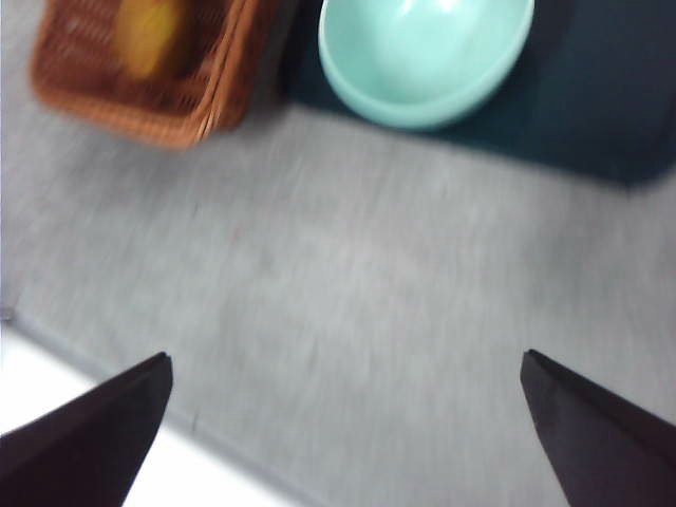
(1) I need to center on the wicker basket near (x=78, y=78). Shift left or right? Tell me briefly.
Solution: Left, I think.
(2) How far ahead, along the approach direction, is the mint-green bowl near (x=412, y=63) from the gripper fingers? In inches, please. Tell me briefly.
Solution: Something like 9.3 in.
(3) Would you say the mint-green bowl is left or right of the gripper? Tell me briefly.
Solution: Easy: right.
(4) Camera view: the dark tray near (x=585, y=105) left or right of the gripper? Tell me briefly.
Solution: My answer: right.
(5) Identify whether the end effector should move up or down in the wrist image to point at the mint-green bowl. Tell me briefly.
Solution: Up, as the camera sees it.
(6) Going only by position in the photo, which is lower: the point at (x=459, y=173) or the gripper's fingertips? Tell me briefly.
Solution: The gripper's fingertips are lower in the photo.
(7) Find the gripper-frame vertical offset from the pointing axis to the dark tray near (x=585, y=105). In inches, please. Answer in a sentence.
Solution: It's 2.0 in up in the gripper's frame.
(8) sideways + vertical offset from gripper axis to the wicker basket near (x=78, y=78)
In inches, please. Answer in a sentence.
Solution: Go 8.5 in left and 2.5 in up.
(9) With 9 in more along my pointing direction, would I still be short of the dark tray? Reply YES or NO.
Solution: NO
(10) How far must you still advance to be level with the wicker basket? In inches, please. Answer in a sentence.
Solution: I'd say 12.1 in.
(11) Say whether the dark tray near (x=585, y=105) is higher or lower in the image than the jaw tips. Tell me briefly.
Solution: The dark tray near (x=585, y=105) is higher in the image.
